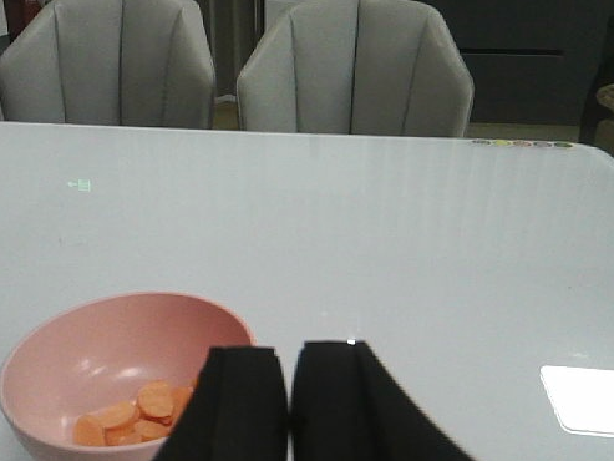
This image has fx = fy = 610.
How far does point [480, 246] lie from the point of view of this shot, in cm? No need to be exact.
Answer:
60 centimetres
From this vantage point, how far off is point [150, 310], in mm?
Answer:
393 millimetres
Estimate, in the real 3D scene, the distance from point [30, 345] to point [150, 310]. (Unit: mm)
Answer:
75 millimetres
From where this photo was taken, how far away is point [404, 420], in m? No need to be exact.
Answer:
0.09 metres
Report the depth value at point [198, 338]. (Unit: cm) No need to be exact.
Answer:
39 centimetres
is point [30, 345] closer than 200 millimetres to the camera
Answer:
no
